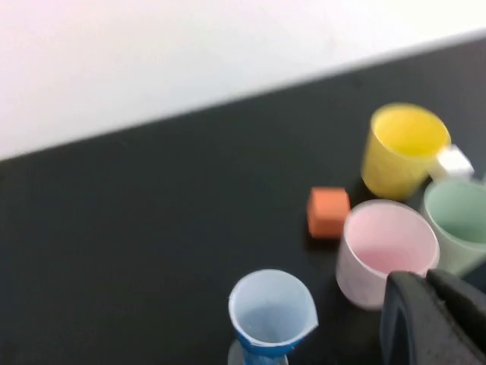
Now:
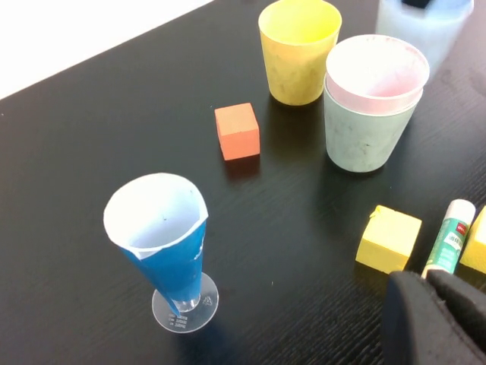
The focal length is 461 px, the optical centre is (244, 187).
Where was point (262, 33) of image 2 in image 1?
[374, 136]
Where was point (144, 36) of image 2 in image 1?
[257, 93]
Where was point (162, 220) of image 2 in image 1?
[265, 302]
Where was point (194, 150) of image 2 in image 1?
[284, 217]
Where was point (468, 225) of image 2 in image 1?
out of view
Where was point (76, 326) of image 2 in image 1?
out of view
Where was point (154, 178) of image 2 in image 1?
[272, 271]
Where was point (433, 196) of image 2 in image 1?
out of view
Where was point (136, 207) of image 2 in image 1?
[250, 291]
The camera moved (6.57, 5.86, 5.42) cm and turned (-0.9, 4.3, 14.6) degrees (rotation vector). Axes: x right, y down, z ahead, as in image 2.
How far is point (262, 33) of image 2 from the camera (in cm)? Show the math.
In image 1: (374, 136)
Lens distortion: small
Corrected for the turn = (374, 136) rotated by (0.9, -4.3, -14.6) degrees = (320, 103)
Parallax in y = 103 - 33 = 70 px
Pixels from centre = 103 - 187 = -84 px
Depth = (focal length · move down - pixels from centre · move ahead) / parallax = (461 · 5.86 - (-84) · 5.42) / 70 = (2701.46 - (-455.28)) / 70 = 3156.74 / 70 = 45.1 cm
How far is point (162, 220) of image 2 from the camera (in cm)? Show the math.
In image 1: (265, 302)
Lens distortion: small
Corrected for the turn = (265, 302) rotated by (0.9, -4.3, -14.6) degrees = (258, 290)
Parallax in x = 258 - 162 = 96 px
Pixels from centre = 258 - 244 = 14 px
Depth = (focal length · move right - pixels from centre · move ahead) / parallax = (461 · 6.57 - 14 · 5.42) / 96 = (3028.77 - 75.88) / 96 = 2952.89 / 96 = 30.8 cm
